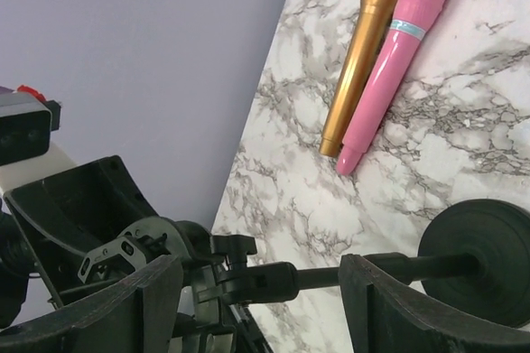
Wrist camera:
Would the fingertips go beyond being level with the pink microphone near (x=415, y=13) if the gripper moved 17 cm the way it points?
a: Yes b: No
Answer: b
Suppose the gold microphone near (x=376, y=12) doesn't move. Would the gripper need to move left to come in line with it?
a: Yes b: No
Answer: b
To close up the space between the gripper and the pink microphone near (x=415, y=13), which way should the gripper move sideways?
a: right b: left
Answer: a
